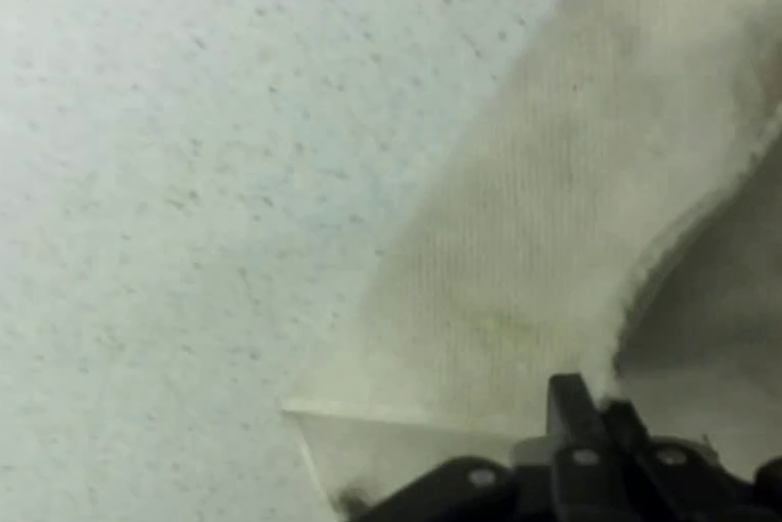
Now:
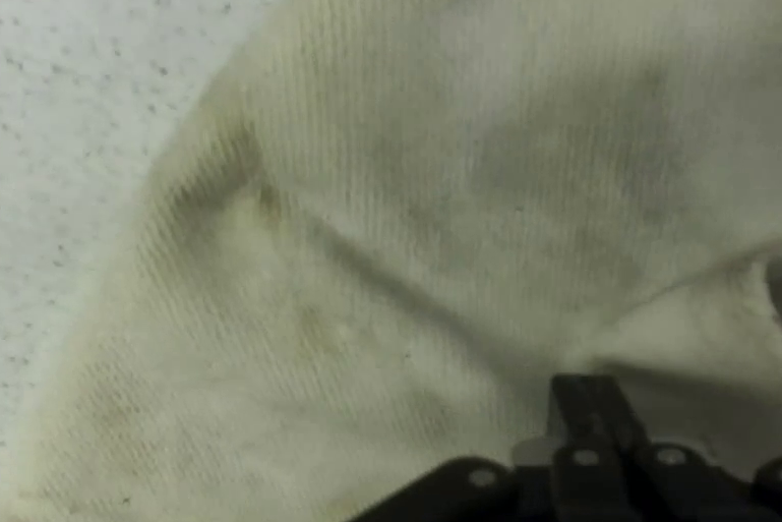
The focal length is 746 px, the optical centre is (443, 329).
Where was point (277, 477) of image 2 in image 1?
out of view
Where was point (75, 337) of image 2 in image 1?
hidden
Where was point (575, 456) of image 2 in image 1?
on the gripper
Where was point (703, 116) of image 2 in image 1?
out of view
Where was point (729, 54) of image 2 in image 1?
out of view
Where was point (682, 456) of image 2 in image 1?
on the gripper
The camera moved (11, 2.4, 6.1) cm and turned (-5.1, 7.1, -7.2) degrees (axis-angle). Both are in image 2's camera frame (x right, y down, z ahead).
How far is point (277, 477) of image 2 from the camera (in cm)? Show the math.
Same point in image 1: out of view, so can't triangulate
Depth by eye ≈ 21.6 cm
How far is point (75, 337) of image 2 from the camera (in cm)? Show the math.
Same point in image 1: hidden, so can't triangulate
Depth by eye ≈ 19.7 cm
